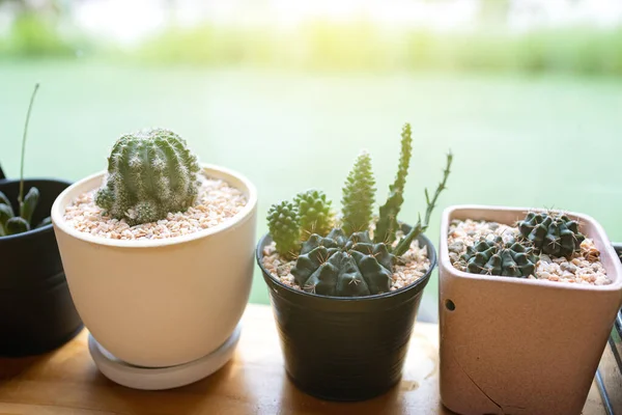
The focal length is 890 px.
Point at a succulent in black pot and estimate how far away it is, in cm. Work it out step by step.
Location: (348, 283)
Edge pixels: (330, 399), (406, 123)
Apparent span = sqrt((406 - 330)^2 + (399 - 123)^2) = 286 px
Physical span: about 14.2 cm
Distance = focal length * physical span / apparent span = 890 * 14.2 / 286 = 44.2 cm
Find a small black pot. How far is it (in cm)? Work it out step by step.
Location: (344, 335)
Edge pixels: (280, 335), (411, 333)
Apparent span = sqrt((411 - 280)^2 + (335 - 333)^2) = 131 px
Physical span: about 6.4 cm
Distance = focal length * physical span / apparent span = 890 * 6.4 / 131 = 43.5 cm
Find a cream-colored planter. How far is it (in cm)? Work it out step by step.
Location: (160, 283)
Edge pixels: (71, 287), (251, 279)
Apparent span = sqrt((251 - 71)^2 + (287 - 279)^2) = 180 px
Physical span: about 8.7 cm
Distance = focal length * physical span / apparent span = 890 * 8.7 / 180 = 43.0 cm
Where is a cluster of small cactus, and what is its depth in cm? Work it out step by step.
Location: (350, 234)
Edge pixels: (292, 270), (452, 158)
Apparent span = sqrt((452 - 292)^2 + (270 - 158)^2) = 195 px
Physical span: about 10.0 cm
Distance = focal length * physical span / apparent span = 890 * 10.0 / 195 = 45.6 cm
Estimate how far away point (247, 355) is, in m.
0.497
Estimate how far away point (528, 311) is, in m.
0.409
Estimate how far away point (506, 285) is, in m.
0.407
